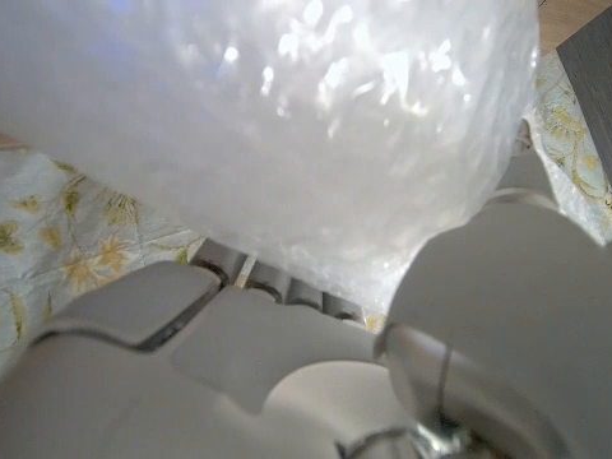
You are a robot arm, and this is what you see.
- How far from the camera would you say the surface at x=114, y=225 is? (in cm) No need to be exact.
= 47
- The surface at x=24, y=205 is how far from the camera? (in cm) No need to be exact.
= 46
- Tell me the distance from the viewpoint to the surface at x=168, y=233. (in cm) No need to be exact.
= 48
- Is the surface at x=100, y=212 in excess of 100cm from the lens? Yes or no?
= No
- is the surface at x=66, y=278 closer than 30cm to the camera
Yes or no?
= No
